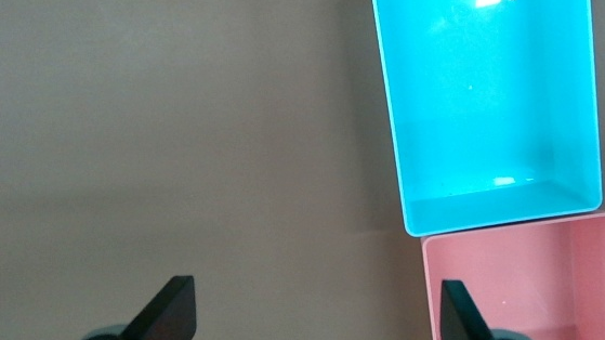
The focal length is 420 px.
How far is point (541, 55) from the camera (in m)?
0.569
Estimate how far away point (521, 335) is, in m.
0.623
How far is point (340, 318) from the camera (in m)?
0.630
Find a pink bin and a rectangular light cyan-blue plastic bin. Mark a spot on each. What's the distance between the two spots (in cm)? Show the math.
Pink bin: at (542, 279), depth ≈ 61.1 cm
Rectangular light cyan-blue plastic bin: at (484, 28), depth ≈ 56.5 cm
Gap in the image plane ≈ 37.1 cm
Depth gap = 61.1 - 56.5 = 4.6 cm
Total distance = sqrt(gap in the image plane^2 + depth gap^2) = sqrt(37.1^2 + 4.6^2) = 37.4 cm
